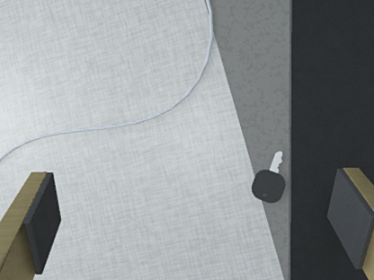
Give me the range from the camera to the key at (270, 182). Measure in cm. 35.6 cm
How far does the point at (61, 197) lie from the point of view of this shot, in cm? 38.8 cm
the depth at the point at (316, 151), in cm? 118.6 cm
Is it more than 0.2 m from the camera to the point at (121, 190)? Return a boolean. True
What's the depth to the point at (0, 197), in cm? 39.8 cm
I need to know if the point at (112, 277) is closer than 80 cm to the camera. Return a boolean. True
